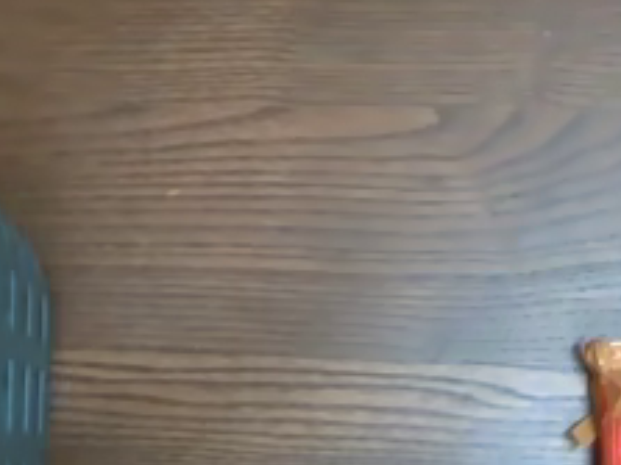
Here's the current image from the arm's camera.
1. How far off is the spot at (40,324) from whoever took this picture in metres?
Estimated at 0.383 m.
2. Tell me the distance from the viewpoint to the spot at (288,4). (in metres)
The spot at (288,4) sits about 0.461 m away.
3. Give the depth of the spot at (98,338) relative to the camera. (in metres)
I'd estimate 0.429 m.
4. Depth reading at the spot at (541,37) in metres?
Its depth is about 0.444 m.
